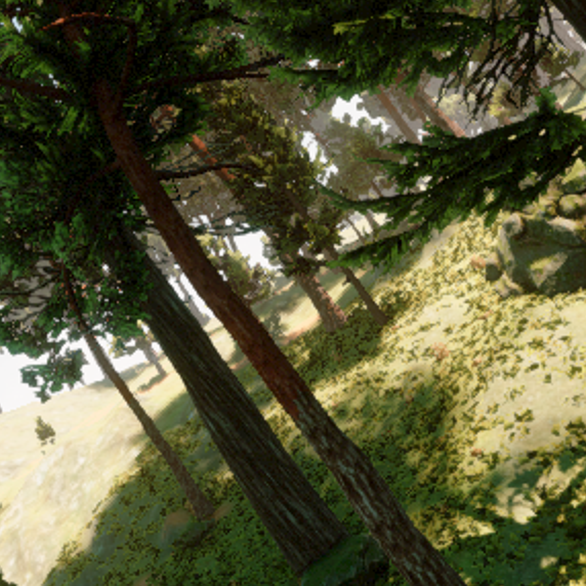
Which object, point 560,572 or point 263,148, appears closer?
point 560,572

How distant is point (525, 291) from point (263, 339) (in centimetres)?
1602

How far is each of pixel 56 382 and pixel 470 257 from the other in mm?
21801

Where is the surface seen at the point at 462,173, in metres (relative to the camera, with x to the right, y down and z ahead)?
(2.27, -1.70, 10.17)

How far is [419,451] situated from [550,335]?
215 inches

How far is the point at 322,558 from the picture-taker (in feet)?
62.3

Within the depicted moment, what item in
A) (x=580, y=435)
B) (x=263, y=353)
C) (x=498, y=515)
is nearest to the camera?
(x=263, y=353)

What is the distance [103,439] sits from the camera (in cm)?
4304

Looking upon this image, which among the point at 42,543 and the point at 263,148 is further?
the point at 42,543

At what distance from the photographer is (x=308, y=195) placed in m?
32.6

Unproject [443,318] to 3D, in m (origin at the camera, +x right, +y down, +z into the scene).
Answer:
(5.78, 1.09, 28.83)

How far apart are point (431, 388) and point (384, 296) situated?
11160 mm

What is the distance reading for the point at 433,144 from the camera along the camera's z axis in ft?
41.6

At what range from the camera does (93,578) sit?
97.4ft

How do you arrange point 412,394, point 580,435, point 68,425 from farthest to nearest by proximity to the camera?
point 68,425 > point 412,394 > point 580,435

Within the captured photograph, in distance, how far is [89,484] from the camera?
3969 centimetres

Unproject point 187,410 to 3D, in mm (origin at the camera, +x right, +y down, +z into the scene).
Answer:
(-6660, 7275, 39679)

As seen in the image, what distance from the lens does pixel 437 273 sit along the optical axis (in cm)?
3350

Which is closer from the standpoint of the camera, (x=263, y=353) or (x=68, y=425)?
(x=263, y=353)

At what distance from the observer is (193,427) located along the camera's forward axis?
122 feet

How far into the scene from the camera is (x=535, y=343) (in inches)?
892

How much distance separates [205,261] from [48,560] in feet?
101

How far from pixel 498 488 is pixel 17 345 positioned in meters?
13.1
